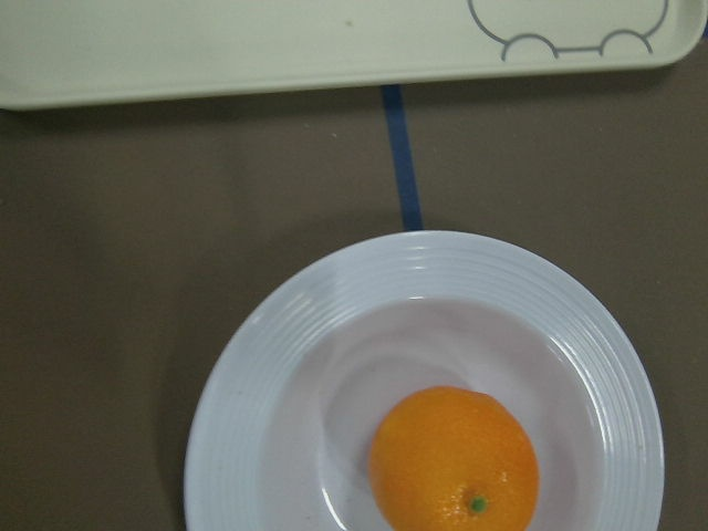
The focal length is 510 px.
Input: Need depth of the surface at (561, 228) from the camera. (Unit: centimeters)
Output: 27.0
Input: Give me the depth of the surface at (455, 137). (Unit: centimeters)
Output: 26.2
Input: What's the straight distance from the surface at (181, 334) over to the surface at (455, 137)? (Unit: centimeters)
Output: 16.6
